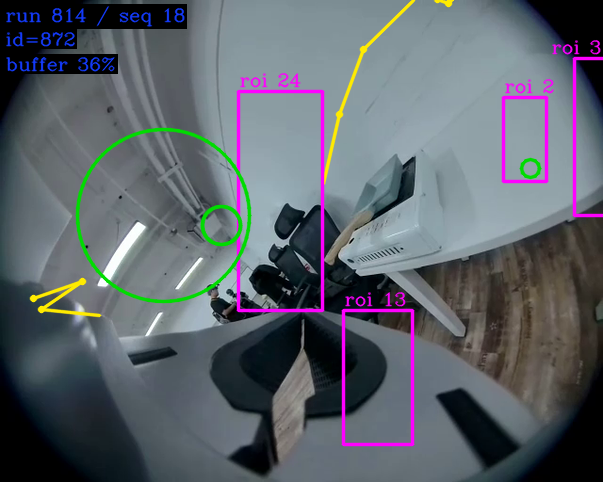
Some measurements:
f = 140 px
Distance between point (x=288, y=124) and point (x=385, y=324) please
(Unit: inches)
64.8 inches
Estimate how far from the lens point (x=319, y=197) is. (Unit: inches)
46.8 inches
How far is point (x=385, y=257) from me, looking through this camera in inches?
11.7 inches
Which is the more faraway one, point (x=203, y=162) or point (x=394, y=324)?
point (x=203, y=162)
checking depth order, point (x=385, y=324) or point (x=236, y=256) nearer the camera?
point (x=385, y=324)
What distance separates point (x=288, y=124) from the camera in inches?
30.8 inches
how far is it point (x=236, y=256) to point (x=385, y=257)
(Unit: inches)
222.0 inches
